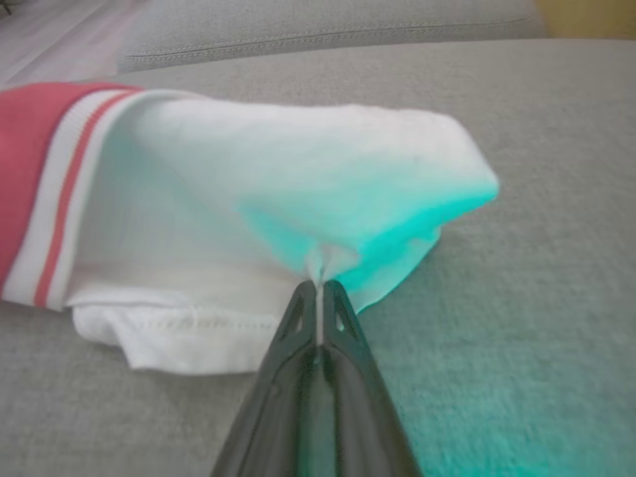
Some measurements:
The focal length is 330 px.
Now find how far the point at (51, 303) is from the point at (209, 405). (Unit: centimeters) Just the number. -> 6.0
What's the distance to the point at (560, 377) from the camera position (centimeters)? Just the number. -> 8.1
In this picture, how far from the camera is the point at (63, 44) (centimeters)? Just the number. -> 150.4
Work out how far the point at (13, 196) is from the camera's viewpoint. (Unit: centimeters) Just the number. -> 9.1
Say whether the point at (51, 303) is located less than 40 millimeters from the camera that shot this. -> no
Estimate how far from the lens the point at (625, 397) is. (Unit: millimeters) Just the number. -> 77
